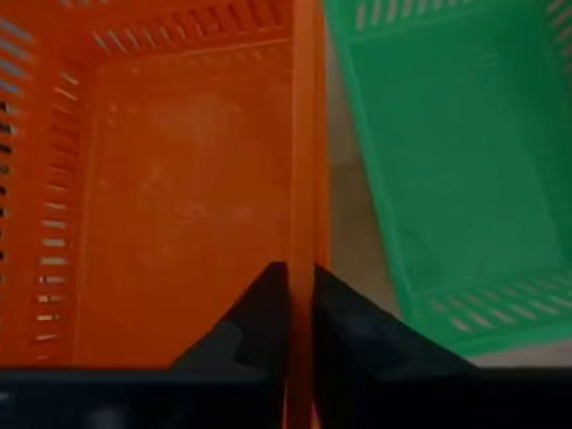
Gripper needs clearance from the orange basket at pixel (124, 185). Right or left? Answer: Right
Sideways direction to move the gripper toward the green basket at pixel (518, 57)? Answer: Right
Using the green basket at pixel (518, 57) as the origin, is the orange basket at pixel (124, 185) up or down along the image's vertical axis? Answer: Down
